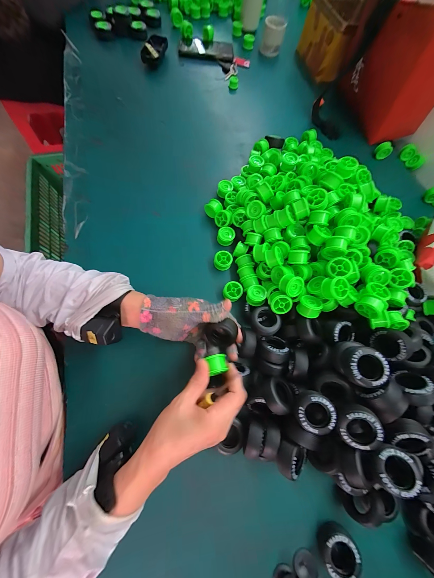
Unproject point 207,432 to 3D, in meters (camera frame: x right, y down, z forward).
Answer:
(-0.010, 0.158, 0.219)

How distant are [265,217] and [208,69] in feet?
2.178

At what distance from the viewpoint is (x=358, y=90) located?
21.35 inches

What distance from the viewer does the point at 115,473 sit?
0.762 feet

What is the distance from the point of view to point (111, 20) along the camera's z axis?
0.621 meters

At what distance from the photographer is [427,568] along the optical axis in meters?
0.268

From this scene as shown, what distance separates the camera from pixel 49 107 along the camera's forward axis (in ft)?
2.949

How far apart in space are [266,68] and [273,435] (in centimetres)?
110.4

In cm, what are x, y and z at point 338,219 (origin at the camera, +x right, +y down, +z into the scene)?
(20.1, -11.6, 33.1)

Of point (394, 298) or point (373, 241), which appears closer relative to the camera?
point (394, 298)

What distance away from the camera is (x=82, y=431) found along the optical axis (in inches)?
11.49

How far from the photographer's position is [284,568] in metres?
0.269

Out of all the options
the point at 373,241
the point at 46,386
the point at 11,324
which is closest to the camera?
the point at 11,324

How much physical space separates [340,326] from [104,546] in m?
0.379

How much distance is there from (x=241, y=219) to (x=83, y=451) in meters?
0.454

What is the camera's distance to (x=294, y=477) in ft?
0.861

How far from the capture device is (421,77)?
431 millimetres

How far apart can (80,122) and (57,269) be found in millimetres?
452

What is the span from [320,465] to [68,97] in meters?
0.930

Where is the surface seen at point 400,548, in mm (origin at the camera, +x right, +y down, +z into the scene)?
(263, 372, 286)

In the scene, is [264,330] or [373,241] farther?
[373,241]

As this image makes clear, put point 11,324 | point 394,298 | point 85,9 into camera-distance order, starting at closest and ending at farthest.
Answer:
1. point 11,324
2. point 394,298
3. point 85,9

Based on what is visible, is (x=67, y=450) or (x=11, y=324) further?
(x=67, y=450)
